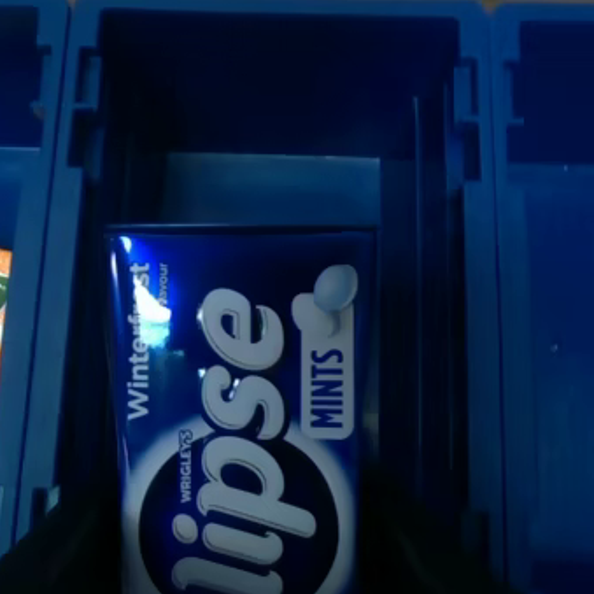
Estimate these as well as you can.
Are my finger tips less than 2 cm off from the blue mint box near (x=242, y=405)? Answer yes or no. No
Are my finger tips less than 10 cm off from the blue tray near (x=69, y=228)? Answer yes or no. Yes
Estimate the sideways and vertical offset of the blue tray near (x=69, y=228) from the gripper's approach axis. 4.2 cm to the left, 2.5 cm up
